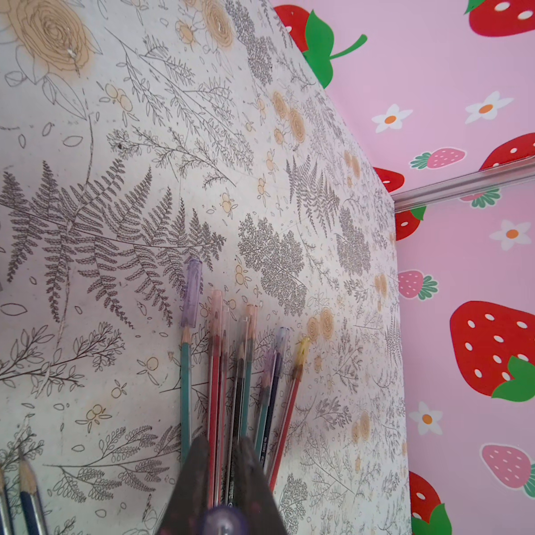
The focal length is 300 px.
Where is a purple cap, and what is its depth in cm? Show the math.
Pixel: (195, 266)
Opposite edges: (188, 326), (196, 258)
Span in pixels = √((196 - 188)² + (326 - 258)²) = 68 px
Physical span ≈ 4.6 cm
Distance from the camera = focal length · physical span / span in pixels = 300 · 4.6 / 68 = 20.3 cm
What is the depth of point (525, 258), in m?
0.580
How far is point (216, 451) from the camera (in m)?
0.216
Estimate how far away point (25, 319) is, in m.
0.142
